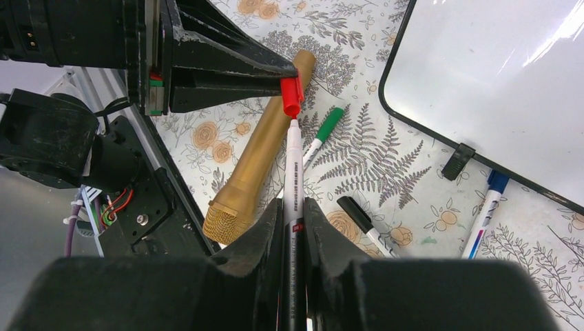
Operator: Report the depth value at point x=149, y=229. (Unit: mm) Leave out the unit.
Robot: 361
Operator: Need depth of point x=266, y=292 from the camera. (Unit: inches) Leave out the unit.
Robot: 2.7
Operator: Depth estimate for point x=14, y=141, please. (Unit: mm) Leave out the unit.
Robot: 268
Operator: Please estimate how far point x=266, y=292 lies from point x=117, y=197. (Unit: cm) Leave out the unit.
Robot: 39.3
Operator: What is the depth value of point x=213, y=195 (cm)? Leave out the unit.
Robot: 35.4
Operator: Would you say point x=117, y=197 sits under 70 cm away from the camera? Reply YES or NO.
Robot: YES.
